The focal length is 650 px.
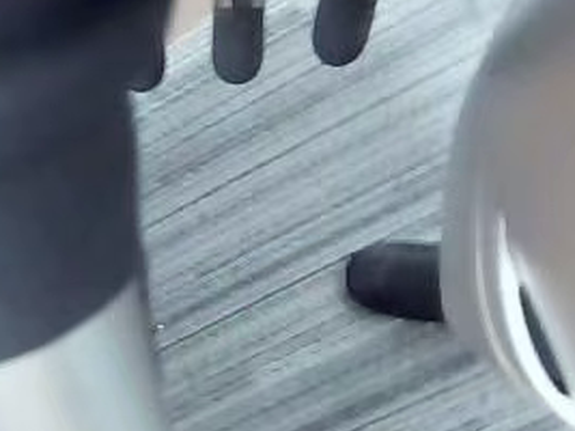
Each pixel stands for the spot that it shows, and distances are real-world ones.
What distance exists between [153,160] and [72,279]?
1.973 ft

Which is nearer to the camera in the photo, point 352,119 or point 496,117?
point 496,117

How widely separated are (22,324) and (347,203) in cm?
56.2

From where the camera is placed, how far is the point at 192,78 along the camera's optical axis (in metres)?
0.658

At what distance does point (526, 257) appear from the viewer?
16.1 centimetres

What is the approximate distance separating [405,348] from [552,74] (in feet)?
1.554

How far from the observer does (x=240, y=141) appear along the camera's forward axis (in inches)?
25.19

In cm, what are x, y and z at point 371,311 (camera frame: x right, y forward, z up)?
(7.0, 59.7, -8.4)

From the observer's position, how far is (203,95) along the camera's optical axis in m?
0.654

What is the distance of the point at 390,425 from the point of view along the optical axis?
0.577 metres

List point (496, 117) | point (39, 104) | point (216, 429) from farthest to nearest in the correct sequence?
1. point (216, 429)
2. point (496, 117)
3. point (39, 104)

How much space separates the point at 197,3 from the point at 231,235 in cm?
22.3

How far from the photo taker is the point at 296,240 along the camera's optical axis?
2.018ft

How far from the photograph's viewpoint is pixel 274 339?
1.973 ft

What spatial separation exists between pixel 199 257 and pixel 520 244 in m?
0.482

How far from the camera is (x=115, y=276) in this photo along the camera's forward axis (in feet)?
0.212

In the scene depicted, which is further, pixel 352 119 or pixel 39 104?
pixel 352 119

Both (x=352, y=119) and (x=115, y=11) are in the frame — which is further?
(x=352, y=119)

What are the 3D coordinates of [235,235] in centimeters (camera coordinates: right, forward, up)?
(-5.0, 62.3, -2.0)

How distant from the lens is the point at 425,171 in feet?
2.003

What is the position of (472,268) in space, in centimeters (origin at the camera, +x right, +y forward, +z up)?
(5.1, 19.9, -1.5)

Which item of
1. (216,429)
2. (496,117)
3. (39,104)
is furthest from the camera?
(216,429)
